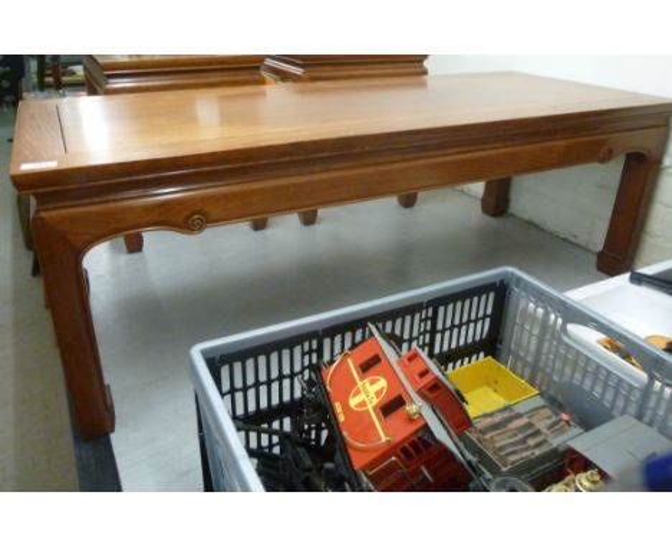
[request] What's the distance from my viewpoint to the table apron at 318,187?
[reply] 1.21 m
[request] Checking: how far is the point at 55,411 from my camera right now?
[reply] 1.32 m
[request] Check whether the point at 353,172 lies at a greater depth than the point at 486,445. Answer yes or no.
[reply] yes
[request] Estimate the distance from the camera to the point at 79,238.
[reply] 1.07 m
